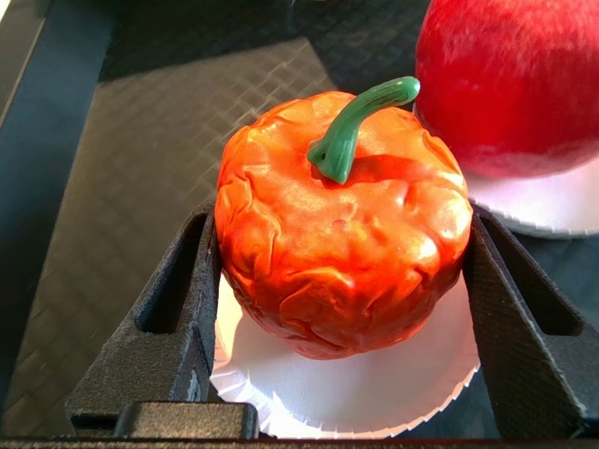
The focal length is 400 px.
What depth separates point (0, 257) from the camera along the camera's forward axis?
0.544 ft

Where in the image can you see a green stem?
(354, 125)

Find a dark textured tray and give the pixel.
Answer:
(156, 156)

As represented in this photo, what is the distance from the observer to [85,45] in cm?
22.4

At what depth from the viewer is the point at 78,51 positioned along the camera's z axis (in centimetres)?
21.8

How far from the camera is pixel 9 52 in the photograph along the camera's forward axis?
194mm

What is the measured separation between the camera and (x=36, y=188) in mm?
184

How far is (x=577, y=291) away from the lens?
0.136 metres

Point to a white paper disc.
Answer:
[344,387]
